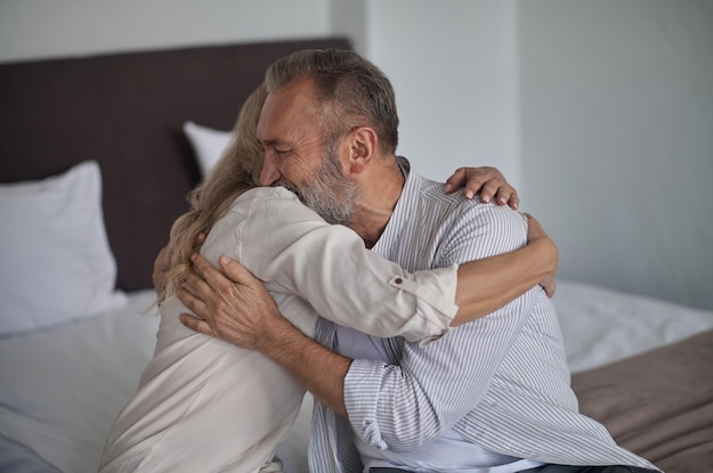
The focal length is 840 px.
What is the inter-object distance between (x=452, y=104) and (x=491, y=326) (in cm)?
264

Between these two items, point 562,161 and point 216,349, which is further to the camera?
point 562,161

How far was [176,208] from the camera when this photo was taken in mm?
3143

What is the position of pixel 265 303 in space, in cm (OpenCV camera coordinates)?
(-16, 11, 143)

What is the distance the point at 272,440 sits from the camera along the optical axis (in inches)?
57.0

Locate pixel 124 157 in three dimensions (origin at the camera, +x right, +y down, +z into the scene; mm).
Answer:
(-855, -291, 3092)

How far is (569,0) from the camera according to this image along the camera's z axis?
3684mm

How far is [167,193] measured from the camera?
314 centimetres

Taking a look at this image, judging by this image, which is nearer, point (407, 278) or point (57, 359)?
point (407, 278)

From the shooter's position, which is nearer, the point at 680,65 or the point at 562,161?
the point at 680,65

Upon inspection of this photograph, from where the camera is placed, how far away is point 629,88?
135 inches

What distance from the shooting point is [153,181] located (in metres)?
3.12

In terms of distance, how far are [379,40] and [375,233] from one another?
2224mm

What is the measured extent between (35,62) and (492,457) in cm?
235

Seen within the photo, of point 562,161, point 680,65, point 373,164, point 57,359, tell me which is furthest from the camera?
point 562,161

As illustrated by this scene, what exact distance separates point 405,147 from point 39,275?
5.82ft

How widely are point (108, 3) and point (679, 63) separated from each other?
2.24 m

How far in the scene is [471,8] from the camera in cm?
388

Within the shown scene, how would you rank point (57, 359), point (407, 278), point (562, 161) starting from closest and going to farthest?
point (407, 278)
point (57, 359)
point (562, 161)

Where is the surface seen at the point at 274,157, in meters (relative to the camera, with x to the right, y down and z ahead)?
(-0.16, -0.15, 1.62)

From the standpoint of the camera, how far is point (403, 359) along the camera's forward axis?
1377 mm

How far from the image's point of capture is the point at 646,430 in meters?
1.78

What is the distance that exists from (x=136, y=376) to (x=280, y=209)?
111 cm
